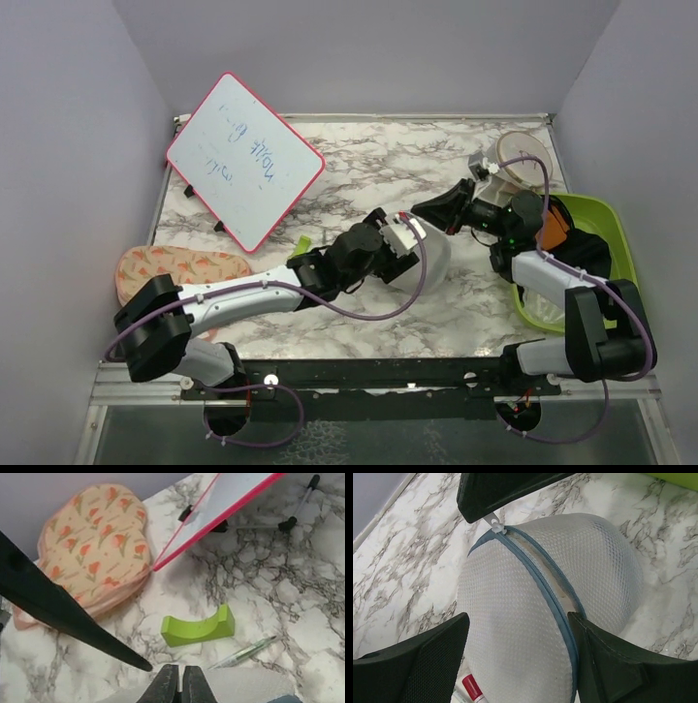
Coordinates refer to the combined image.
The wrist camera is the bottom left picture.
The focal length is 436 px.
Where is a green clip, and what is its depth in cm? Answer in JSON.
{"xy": [199, 626], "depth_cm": 48.1}
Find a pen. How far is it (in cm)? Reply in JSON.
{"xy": [246, 652], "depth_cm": 43.5}
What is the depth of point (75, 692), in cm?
49.1
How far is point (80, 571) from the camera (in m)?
0.621
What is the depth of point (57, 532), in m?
0.713
